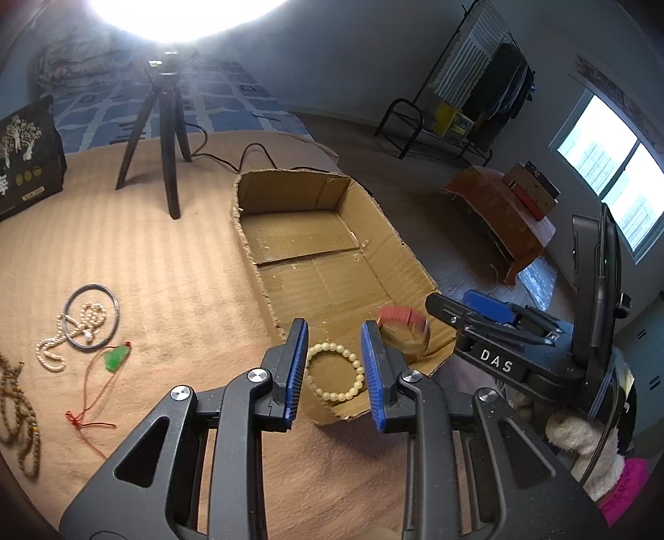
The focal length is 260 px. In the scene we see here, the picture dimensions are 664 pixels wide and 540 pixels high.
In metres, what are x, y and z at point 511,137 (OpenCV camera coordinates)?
(2.070, -1.443, 2.173)

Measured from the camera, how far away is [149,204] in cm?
26.3

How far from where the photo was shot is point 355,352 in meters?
0.24

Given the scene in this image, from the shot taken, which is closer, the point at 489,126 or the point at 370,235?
the point at 370,235

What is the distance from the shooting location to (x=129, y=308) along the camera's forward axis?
18.2 cm

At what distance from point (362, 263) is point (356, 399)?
17.6cm

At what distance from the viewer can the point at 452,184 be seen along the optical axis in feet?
4.71

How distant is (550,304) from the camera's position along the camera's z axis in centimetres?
133.0

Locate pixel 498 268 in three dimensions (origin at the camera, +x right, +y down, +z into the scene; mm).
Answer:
(933, 39, 1228)

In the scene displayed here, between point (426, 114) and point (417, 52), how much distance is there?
565 millimetres

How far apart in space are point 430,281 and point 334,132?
1.50 metres

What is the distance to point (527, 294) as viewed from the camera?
4.012 ft

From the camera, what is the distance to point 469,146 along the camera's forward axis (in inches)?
90.44

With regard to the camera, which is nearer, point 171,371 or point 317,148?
point 171,371

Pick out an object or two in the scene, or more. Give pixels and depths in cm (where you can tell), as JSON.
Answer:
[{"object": "brown bead string", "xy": [21, 416]}, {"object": "red cord", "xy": [79, 420]}, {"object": "small black tripod", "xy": [170, 137], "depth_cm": 22.6}, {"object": "cable", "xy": [253, 143]}, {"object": "cream bead bracelet", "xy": [334, 397]}, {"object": "dark bangle", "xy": [92, 287]}]

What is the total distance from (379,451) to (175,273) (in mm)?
268

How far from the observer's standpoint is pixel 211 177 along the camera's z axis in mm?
336

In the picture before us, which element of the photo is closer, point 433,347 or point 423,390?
point 423,390
